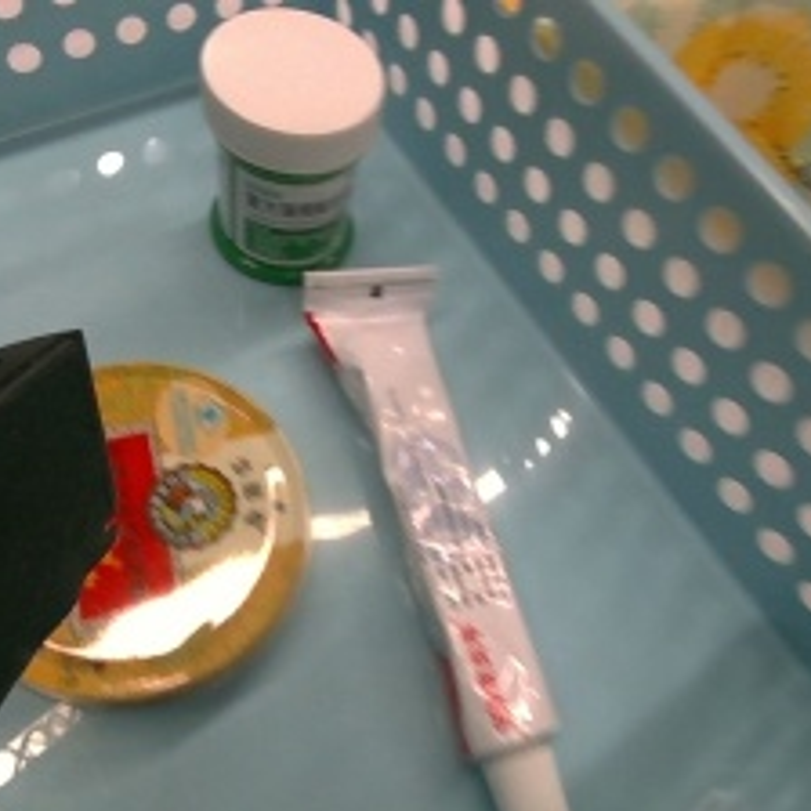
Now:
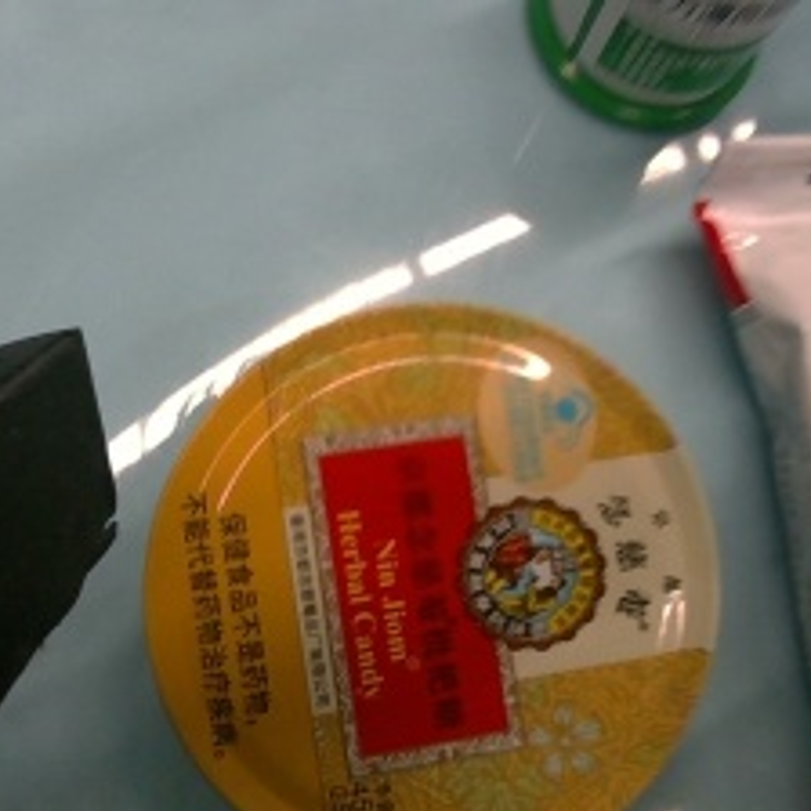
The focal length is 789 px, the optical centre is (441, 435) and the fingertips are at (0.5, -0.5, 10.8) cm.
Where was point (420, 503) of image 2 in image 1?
[121, 471]
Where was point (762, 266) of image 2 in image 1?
[342, 340]
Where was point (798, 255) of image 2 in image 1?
[365, 334]
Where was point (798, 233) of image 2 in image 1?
[367, 324]
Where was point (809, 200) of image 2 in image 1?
[375, 308]
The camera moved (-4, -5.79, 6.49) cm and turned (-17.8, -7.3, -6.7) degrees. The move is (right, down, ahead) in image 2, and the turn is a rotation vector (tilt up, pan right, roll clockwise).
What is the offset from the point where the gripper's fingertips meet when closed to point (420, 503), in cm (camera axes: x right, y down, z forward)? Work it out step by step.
In image 1: (121, 471)
Lens distortion: small
With the camera's turn undone = (121, 471) rotated by (17.8, 7.3, 6.7) degrees = (235, 192)
Shift in y = 192 − 503 = -311 px
Pixels from centre = 192 − 435 = -243 px
Depth = (focal length × move down − pixels from centre × move ahead) ÷ shift = (789 × (-5.79) − (-243) × 6.49) ÷ (-311) = (-4568.31 − (-1577.07)) ÷ (-311) = -2991.24 ÷ (-311) = 9.6 cm
Right of the camera = (x − centre x) × depth ÷ focal length = (420 − 441) × 9.6 ÷ 789 = -0.3 cm
Down from the camera = (y − centre y) × depth ÷ focal length = (503 − 435) × 9.6 ÷ 789 = 0.8 cm
Offset = (right, down, depth) − fingertips = (-0.3, 0.8, 9.6) − (0.5, -0.5, 10.8) = (-0.8, 1.3, -1.2) cm
Between the fingers? yes
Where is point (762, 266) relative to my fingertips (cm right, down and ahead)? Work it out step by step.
In image 1: (342, 340)
Lens distortion: small
With the camera's turn undone = (342, 340) rotated by (17.8, 7.3, 6.7) degrees = (467, 68)
Shift in x = 467 − 762 = -295 px
Pixels from centre = 467 − 441 = 26 px
Depth = (focal length × move right − pixels from centre × move ahead) ÷ shift = (789 × (-4) − 26 × 6.49) ÷ (-295) = (-3156 − 168.74) ÷ (-295) = -3324.74 ÷ (-295) = 11.3 cm
Right of the camera = (x − centre x) × depth ÷ focal length = (762 − 441) × 11.3 ÷ 789 = 4.6 cm
Down from the camera = (y − centre y) × depth ÷ focal length = (266 − 435) × 11.3 ÷ 789 = -2.4 cm
Offset = (right, down, depth) − fingertips = (4.6, -2.4, 11.3) − (0.5, -0.5, 10.8) = (4.1, -1.9, 0.5) cm
Between the fingers? maybe
